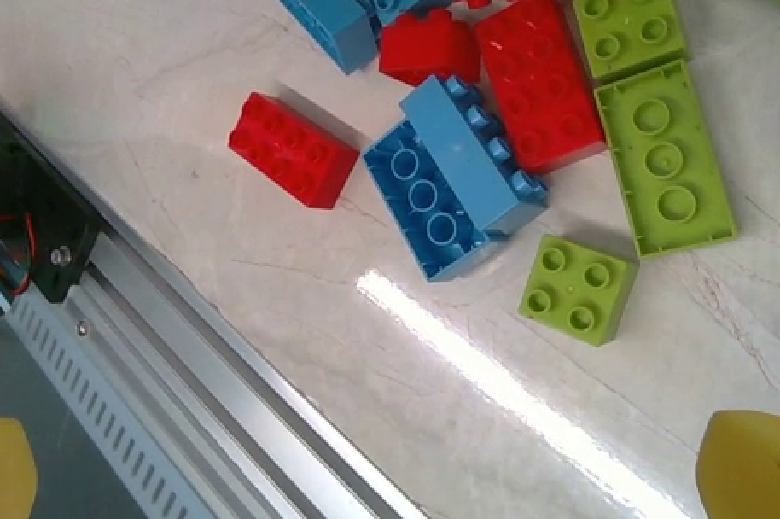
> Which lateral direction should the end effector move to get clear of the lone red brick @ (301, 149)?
right
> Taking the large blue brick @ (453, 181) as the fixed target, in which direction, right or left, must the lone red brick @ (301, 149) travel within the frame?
right
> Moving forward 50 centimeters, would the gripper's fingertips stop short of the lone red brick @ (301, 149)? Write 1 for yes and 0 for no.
0
